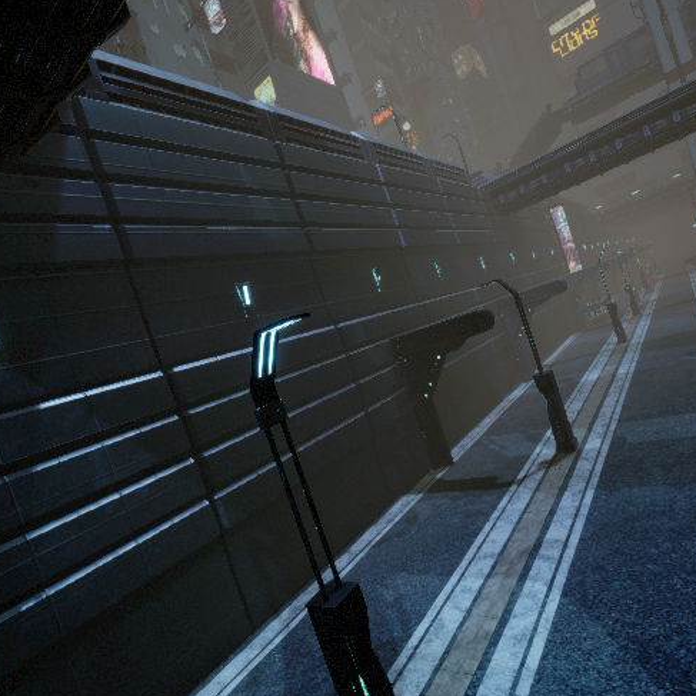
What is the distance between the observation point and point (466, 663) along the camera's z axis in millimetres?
6842

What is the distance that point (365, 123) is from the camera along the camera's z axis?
6326 centimetres

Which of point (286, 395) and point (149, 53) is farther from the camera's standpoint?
point (149, 53)

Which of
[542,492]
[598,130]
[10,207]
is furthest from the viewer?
[598,130]

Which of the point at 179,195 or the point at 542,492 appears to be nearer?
the point at 179,195

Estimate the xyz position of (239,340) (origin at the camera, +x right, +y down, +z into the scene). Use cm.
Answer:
(-270, -16, 1140)

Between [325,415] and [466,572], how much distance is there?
17.7 feet

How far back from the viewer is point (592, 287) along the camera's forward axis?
49704mm

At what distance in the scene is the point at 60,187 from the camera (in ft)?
28.9

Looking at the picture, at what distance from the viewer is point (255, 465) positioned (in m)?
10.5

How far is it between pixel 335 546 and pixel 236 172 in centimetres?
1045

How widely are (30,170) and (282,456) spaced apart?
25.7 feet

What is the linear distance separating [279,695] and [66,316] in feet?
25.1

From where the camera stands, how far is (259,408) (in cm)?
511

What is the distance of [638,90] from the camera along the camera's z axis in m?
47.1

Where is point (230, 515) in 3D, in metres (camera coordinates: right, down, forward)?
(-2.51, 3.60, 9.70)

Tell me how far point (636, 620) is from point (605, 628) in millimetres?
454

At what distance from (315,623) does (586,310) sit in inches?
1632

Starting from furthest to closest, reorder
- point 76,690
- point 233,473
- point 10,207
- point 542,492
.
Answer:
1. point 542,492
2. point 233,473
3. point 10,207
4. point 76,690

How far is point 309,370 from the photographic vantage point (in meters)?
12.8

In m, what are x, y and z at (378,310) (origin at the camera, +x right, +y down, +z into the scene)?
(1.12, -1.35, 17.05)

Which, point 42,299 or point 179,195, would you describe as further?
point 179,195

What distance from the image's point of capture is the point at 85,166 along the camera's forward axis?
9.29 metres
